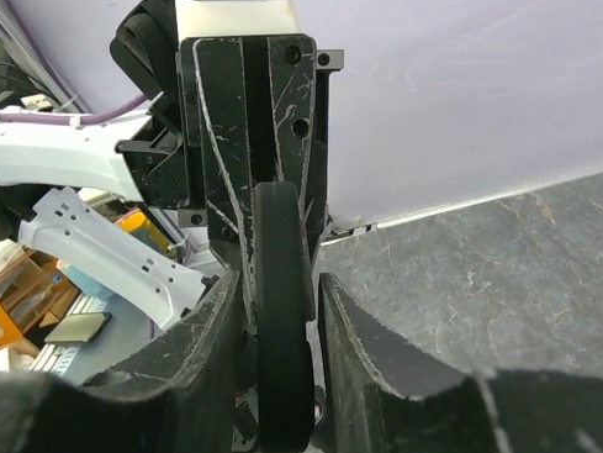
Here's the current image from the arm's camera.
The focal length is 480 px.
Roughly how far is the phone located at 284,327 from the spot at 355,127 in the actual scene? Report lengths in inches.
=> ~24.5 inches.
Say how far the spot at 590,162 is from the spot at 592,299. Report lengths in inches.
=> ~10.5 inches.
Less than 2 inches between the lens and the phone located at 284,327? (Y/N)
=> N.
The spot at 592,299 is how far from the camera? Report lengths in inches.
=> ~19.0 inches.
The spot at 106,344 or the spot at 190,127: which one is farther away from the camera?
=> The spot at 106,344.
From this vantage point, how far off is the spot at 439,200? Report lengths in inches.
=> ~30.2 inches.
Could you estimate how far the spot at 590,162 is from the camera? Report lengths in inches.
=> ~26.2 inches.
